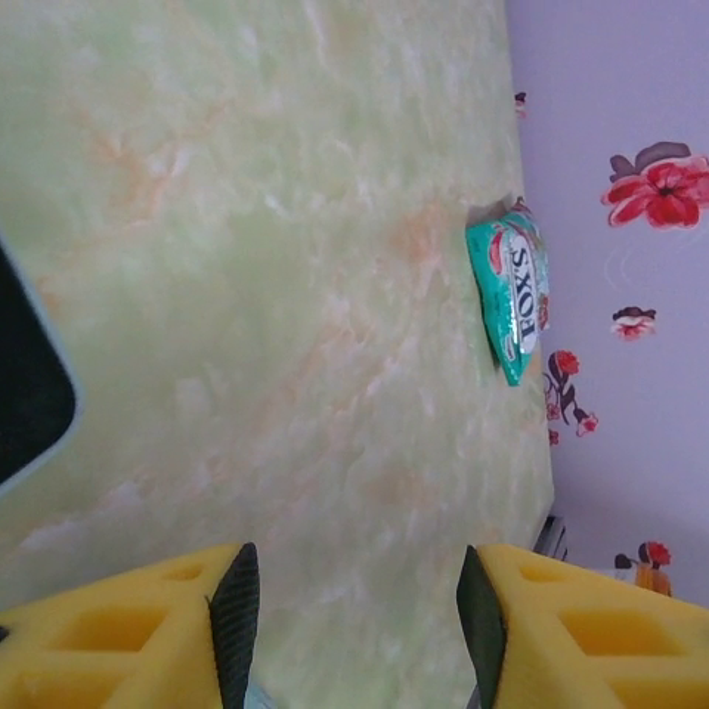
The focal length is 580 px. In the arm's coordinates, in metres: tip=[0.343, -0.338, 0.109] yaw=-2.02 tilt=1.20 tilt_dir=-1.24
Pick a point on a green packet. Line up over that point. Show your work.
Green packet: at (516, 297)
Where the gripper would land: (27, 509)
Error right in the image ≈ 0.360 m
Error up in the image ≈ 0.150 m
Image right, in the arm's axes = (cos(yaw), sin(yaw)) = (cos(-2.02), sin(-2.02)) = (-0.434, -0.901)
Image up, in the arm's axes = (-sin(yaw), cos(yaw)) = (0.901, -0.434)
Move = error right × image right + error up × image up = 0.360 × (-0.434, -0.901) + 0.150 × (0.901, -0.434) = (-0.021, -0.389) m
Goal = tip + move = (0.343, -0.338) + (-0.021, -0.389) = (0.322, -0.727) m
Length of the move = √((-0.021)² + (-0.389)²) = 0.390 m
Already lined up (within 0.02 m)? 0.390 ≥ 0.02, so no
